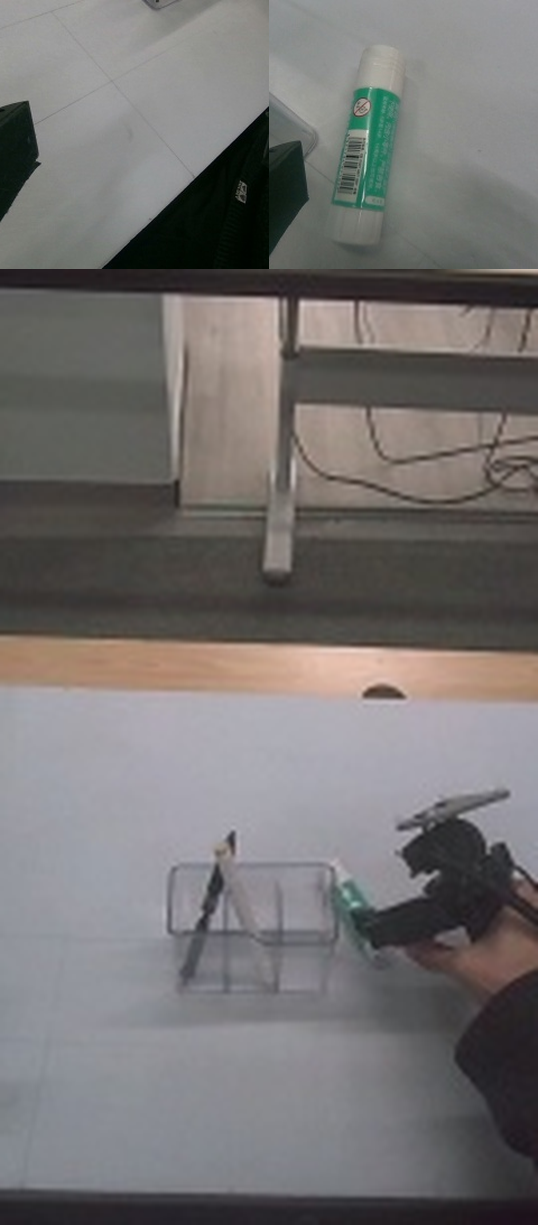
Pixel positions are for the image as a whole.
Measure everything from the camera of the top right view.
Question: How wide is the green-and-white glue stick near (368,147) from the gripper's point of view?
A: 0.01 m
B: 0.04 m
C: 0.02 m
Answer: C

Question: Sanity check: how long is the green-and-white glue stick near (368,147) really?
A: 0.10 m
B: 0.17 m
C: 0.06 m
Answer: A

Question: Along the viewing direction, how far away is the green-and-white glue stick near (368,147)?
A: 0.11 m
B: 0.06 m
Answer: A

